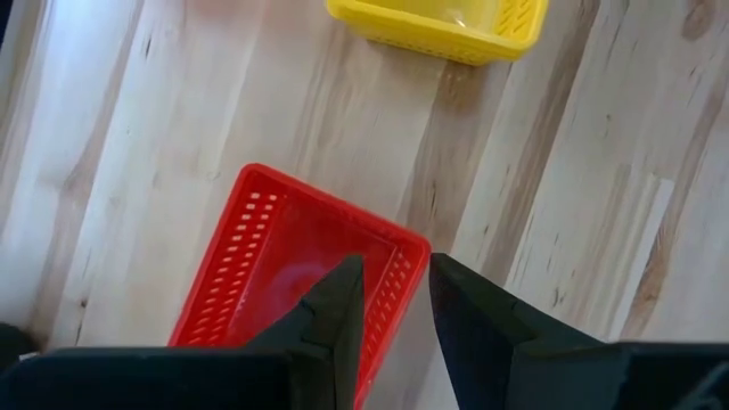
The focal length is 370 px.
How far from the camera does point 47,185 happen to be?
0.275 m

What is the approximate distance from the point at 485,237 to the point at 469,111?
9.0 centimetres

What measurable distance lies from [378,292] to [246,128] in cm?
15.1

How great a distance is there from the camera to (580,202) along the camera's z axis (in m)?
0.257

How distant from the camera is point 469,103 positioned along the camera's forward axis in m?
0.258

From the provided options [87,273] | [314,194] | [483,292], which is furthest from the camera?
[87,273]

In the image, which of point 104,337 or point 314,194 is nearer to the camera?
point 314,194

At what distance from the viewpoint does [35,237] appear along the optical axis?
27.7 centimetres

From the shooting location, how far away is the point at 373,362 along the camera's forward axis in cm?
20.4

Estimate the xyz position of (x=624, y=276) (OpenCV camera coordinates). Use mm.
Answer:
(181, 47, 257)

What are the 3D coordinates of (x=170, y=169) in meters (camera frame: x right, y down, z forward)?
(-0.145, -0.029, 0.270)

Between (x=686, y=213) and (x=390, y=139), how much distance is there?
0.212m

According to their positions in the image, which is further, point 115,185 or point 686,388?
point 115,185

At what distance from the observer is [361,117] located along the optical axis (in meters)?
0.262

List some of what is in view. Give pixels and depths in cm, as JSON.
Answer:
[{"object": "red basket", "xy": [291, 273], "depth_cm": 26.4}]

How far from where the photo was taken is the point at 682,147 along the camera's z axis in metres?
0.252

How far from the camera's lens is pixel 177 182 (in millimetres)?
270

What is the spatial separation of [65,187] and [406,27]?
272 millimetres
